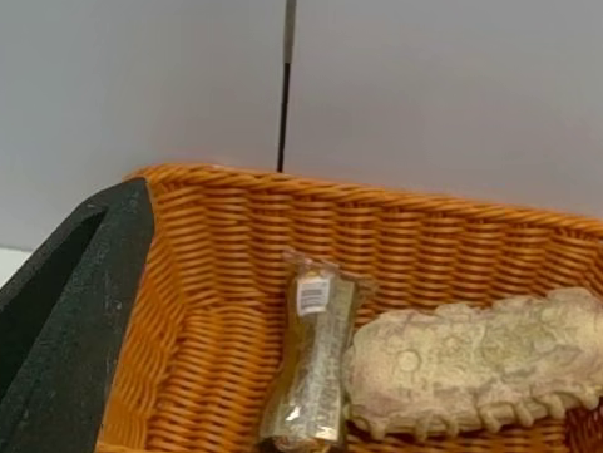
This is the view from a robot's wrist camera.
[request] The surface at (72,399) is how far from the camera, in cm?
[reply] It's about 9.6 centimeters away.
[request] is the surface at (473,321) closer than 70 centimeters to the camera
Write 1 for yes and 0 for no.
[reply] 1
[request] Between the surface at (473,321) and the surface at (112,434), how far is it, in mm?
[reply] ~187 millimeters
